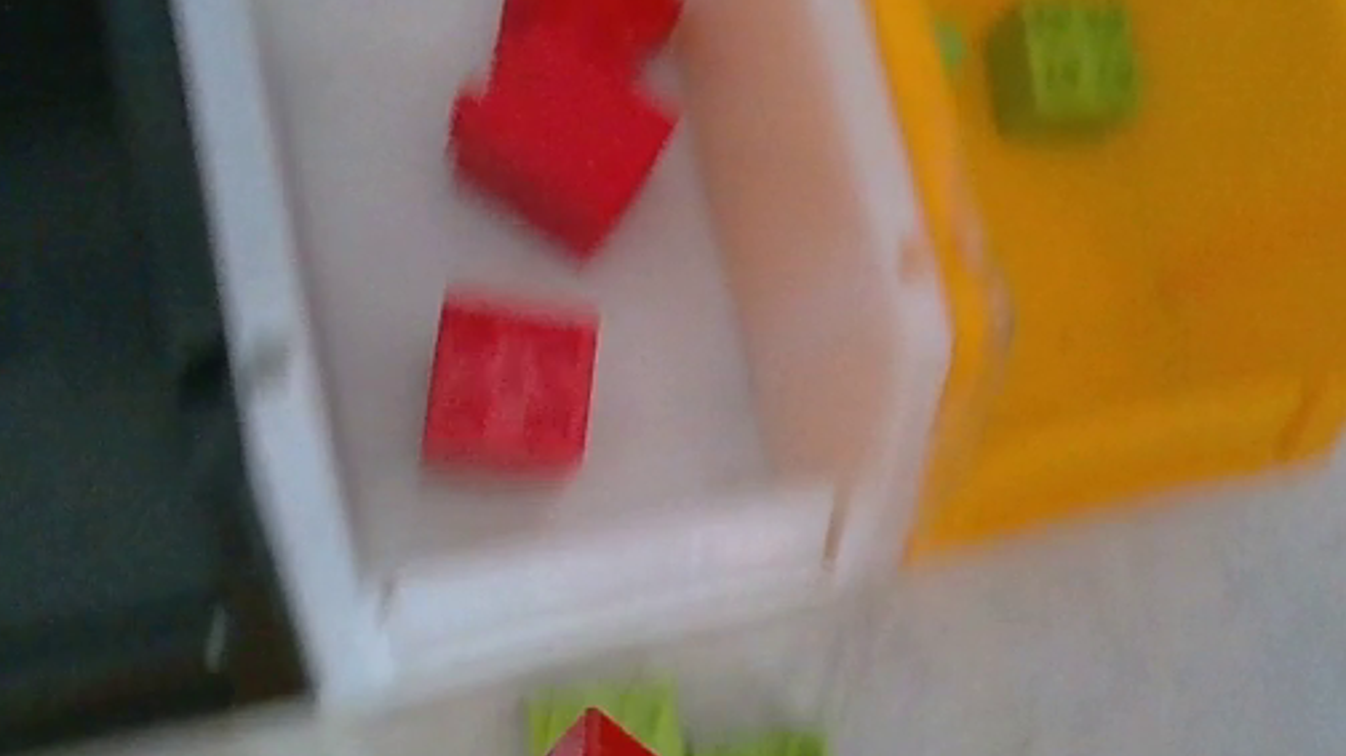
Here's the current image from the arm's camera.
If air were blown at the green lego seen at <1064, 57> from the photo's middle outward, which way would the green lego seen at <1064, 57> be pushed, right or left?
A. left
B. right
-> B.
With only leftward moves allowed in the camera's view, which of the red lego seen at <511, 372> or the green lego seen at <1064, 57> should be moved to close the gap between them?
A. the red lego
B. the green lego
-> B.
